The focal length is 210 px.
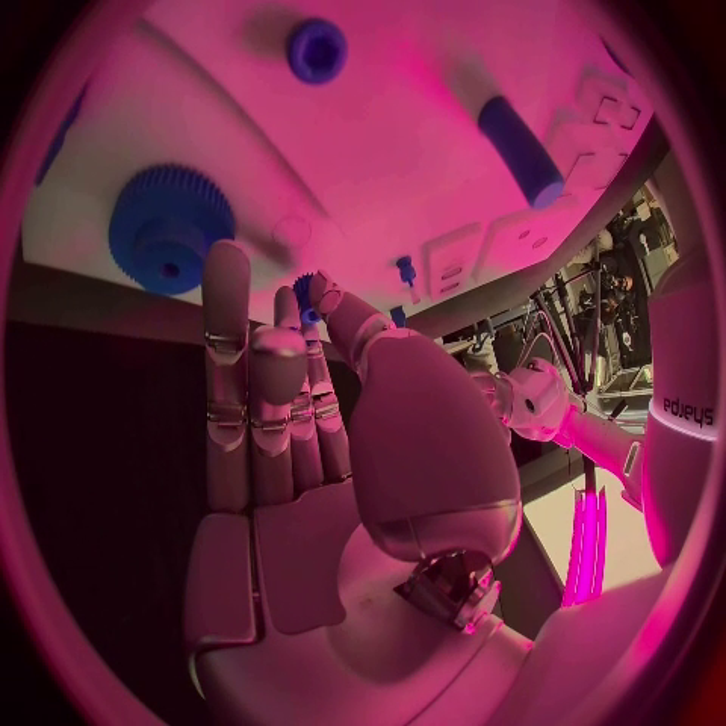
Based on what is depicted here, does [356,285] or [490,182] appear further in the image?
[356,285]

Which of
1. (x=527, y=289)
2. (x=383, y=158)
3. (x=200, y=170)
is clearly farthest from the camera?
(x=527, y=289)

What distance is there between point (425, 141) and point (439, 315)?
1.115ft

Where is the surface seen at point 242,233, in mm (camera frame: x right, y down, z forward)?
(-61, -55, 90)

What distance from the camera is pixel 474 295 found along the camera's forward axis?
0.321 meters

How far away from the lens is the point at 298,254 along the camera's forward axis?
12.2cm

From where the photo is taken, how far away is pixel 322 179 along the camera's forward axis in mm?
74

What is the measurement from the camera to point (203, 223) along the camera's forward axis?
6.1cm

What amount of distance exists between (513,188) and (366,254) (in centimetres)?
12.0

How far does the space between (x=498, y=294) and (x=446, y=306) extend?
0.142m

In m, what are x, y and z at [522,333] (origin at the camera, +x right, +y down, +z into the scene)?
(1.213, -0.169, 1.201)

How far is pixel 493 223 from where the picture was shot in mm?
136

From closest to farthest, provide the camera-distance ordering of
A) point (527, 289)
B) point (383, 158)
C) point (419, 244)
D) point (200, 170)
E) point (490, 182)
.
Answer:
point (200, 170) → point (383, 158) → point (490, 182) → point (419, 244) → point (527, 289)

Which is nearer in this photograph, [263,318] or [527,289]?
[263,318]

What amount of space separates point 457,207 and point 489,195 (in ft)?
0.086

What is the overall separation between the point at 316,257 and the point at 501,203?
14.6 centimetres

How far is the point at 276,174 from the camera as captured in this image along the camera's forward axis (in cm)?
7.0

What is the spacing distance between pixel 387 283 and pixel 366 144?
0.447 feet

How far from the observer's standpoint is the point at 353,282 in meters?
0.176

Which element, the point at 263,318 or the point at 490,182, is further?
the point at 263,318

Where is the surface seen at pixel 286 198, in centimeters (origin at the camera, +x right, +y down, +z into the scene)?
(-3.4, -6.3, 8.3)

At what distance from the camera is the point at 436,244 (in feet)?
0.487

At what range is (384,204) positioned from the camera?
0.100 metres
